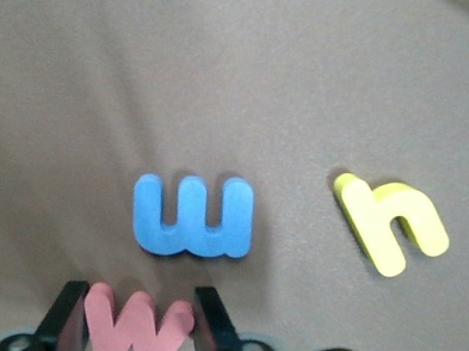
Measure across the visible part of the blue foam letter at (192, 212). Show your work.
Real size ≈ 2.4 cm
Edges: (190, 252), (194, 176)
Size in pixels = √((194 - 190)² + (252 - 176)²) = 76 px
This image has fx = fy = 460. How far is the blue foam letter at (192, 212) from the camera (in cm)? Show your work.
Depth = focal length × real size / size in pixels = 460 × 2.4 / 76 = 14.5 cm
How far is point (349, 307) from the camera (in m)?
0.151
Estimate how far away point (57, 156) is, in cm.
14.7
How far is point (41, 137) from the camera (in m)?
0.146
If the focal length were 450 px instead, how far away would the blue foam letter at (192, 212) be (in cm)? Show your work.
Depth = focal length × real size / size in pixels = 450 × 2.4 / 76 = 14.2 cm
